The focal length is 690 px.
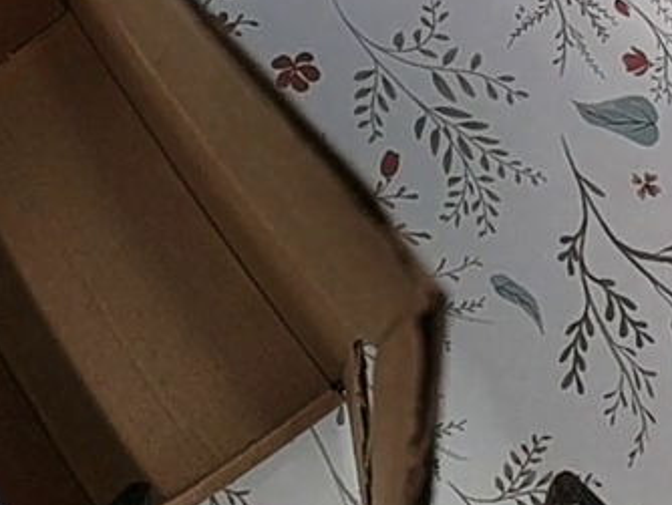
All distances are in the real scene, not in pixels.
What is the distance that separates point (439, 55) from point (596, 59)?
6.1 centimetres

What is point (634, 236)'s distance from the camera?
0.224 m

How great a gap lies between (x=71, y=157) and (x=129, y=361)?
2.96 inches

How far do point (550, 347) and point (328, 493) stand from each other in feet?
0.280

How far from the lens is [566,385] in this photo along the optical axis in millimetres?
215

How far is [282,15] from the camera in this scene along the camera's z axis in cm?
24.3

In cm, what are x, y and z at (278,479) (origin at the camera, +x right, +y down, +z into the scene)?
(-1.8, 7.3, 21.0)

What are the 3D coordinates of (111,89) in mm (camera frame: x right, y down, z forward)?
(-82, -58, 236)

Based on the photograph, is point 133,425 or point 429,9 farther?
point 429,9

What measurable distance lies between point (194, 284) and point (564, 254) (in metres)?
0.124

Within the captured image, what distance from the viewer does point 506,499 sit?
0.682 ft

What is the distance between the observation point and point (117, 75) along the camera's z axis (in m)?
0.234

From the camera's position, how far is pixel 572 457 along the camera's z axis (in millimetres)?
210

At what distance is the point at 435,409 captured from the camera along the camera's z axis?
0.215 meters

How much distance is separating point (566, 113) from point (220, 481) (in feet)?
0.556

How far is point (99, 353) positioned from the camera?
21.8 centimetres

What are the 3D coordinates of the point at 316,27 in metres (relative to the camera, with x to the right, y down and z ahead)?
(-0.007, -0.082, 0.242)

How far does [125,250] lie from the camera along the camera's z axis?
0.736ft

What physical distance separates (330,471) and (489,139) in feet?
0.405

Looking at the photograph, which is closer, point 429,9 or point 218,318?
point 218,318

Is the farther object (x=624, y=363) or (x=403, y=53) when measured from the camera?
(x=403, y=53)
